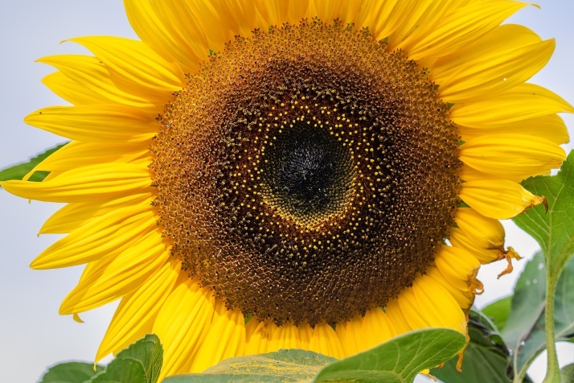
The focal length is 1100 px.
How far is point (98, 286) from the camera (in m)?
0.461
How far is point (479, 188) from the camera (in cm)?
46.3
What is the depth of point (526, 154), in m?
0.452
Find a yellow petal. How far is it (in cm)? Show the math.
Location: (85, 184)
Edge pixels: (5, 189), (148, 178)
Apparent span = √((148 − 5)² + (189 − 178)²) = 143 px
Physical span ≈ 6.0 cm
Distance from the camera = focal length × physical span ÷ apparent span = 1100 × 6.0 ÷ 143 = 46.2 cm
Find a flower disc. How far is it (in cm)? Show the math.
Location: (306, 173)
Edge pixels: (157, 210), (457, 136)
Apparent span = √((457 − 157)² + (210 − 136)²) = 309 px
Physical span ≈ 13.0 cm
Distance from the camera = focal length × physical span ÷ apparent span = 1100 × 13.0 ÷ 309 = 46.3 cm
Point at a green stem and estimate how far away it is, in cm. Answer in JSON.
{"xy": [552, 360], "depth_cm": 46.0}
